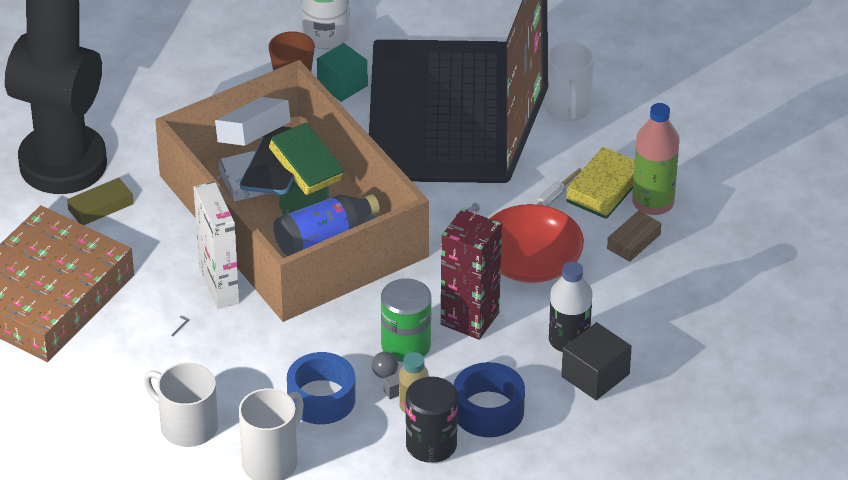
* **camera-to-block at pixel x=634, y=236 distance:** 4.8 m
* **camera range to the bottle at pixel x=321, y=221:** 4.7 m
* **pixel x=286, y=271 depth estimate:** 4.6 m
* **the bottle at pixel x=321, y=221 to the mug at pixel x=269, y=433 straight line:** 0.5 m
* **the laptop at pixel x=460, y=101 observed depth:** 5.0 m
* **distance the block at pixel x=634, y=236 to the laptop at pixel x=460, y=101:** 0.4 m
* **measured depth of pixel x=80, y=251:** 4.7 m
